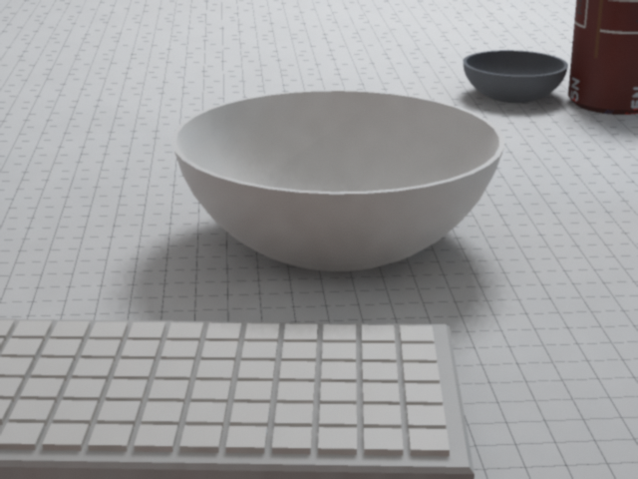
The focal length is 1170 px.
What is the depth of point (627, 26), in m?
0.936
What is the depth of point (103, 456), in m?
0.482
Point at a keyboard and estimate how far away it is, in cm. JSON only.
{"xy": [229, 400], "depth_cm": 52.3}
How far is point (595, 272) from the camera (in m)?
0.682
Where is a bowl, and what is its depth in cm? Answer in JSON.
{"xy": [337, 160], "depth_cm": 78.2}
